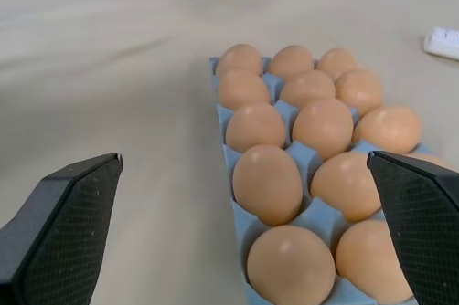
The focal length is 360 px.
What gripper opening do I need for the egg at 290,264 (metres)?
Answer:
Maybe 0.04 metres.
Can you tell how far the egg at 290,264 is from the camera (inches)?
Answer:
Around 7 inches.
